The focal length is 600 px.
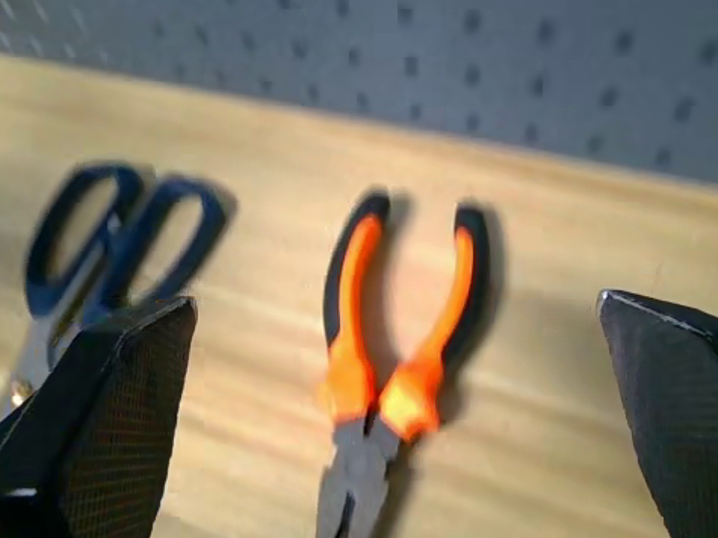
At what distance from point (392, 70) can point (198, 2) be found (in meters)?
0.087

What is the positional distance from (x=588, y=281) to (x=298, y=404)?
0.375 feet

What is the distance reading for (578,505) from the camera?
185 millimetres

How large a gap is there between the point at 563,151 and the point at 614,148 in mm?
19

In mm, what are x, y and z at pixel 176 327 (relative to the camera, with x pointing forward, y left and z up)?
(93, 29, -9)

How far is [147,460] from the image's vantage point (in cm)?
7.8

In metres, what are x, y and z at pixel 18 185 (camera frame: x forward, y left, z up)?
(0.296, 0.173, 0.043)

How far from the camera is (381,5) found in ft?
0.716

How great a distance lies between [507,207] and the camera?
0.237 metres

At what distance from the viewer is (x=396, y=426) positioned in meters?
0.194

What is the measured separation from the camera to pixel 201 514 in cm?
20.5

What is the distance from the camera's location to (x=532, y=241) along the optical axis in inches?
9.02

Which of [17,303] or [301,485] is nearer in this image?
[301,485]

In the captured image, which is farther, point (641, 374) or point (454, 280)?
point (454, 280)

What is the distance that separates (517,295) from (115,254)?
0.548 feet

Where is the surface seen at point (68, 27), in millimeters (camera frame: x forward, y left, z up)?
(297, 147, 122)

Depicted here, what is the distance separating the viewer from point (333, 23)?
0.233m

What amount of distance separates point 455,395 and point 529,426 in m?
0.026

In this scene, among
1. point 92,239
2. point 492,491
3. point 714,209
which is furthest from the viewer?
point 92,239

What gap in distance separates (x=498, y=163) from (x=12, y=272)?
0.224 metres

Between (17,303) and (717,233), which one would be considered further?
(17,303)

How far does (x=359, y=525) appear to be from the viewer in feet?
0.605

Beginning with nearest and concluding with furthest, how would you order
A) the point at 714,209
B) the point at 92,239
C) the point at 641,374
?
the point at 641,374
the point at 714,209
the point at 92,239
